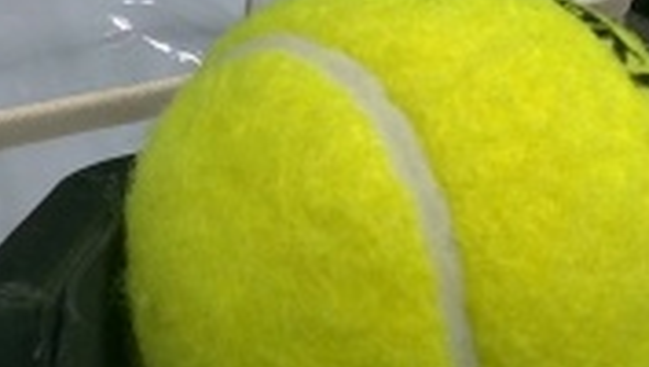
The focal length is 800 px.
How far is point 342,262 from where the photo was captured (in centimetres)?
6.5

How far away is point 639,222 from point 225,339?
3.7cm

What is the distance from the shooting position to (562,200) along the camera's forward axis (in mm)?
64

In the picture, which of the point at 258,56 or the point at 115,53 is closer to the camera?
the point at 258,56

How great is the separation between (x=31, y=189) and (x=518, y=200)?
1.122ft

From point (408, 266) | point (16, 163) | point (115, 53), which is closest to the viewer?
point (408, 266)

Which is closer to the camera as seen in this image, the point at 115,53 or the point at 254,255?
the point at 254,255

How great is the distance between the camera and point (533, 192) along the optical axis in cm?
6.4

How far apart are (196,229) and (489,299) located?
0.089 ft

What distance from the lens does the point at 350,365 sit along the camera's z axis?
6.5 cm

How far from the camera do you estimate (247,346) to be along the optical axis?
70mm

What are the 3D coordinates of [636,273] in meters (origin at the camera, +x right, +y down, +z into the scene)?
(0.026, 0.007, 0.065)

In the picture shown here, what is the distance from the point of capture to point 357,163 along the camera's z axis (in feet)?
0.21

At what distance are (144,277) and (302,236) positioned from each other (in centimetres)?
2.1

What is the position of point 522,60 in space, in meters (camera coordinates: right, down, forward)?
(0.017, -0.011, 0.069)

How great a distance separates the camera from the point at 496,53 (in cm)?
6.9

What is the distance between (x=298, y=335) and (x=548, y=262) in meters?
0.02

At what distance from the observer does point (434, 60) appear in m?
0.07

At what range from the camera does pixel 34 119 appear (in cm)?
14.3

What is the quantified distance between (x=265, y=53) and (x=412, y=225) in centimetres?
2.2

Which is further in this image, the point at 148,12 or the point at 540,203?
the point at 148,12

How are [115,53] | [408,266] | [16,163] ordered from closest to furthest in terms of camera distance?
[408,266] → [16,163] → [115,53]

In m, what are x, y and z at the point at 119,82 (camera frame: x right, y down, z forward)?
(-0.105, -0.052, 0.413)
